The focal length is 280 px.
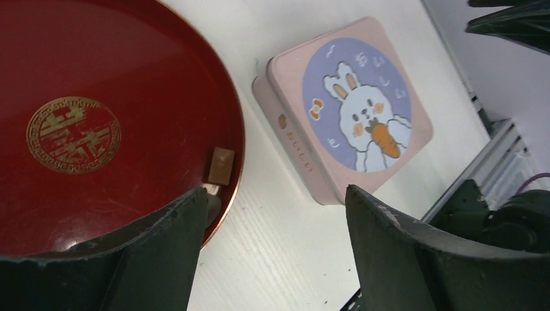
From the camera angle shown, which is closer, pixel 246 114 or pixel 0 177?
pixel 0 177

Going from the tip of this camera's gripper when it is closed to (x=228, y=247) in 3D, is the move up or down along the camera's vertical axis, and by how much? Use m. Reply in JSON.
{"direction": "down", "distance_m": 0.077}

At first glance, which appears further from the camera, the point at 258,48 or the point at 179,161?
the point at 258,48

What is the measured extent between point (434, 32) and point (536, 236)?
0.371 m

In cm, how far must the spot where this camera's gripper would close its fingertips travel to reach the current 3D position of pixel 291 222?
19.0

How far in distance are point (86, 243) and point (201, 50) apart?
0.262 metres

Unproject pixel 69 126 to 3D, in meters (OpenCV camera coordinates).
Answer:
(-0.188, -0.027, 0.248)

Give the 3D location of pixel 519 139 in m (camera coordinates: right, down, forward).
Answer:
(0.501, -0.035, 0.579)

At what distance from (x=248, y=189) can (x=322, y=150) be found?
0.093m

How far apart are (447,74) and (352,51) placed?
11.08 inches

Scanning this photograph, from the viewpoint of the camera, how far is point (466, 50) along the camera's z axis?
0.542 meters

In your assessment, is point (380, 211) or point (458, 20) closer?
point (380, 211)

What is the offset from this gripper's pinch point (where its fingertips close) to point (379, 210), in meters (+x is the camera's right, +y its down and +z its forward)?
(0.040, 0.002, -0.044)

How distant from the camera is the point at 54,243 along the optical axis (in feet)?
0.759

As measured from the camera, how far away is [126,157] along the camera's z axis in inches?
10.37

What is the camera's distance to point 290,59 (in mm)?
293

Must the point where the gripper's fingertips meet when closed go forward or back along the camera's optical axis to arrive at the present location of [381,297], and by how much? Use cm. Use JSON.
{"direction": "back", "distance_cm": 5.2}

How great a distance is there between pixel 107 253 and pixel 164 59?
27.1 cm

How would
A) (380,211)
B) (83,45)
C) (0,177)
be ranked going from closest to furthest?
1. (380,211)
2. (0,177)
3. (83,45)

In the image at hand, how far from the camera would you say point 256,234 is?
310 mm

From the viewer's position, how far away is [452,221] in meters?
0.416

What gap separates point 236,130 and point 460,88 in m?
0.450

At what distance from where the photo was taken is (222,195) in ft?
0.932

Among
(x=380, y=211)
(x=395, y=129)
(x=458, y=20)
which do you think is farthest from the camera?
(x=458, y=20)

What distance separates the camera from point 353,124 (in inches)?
12.44

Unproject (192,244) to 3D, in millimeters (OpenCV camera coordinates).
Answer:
(-37, 38, 120)

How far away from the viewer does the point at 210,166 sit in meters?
0.284
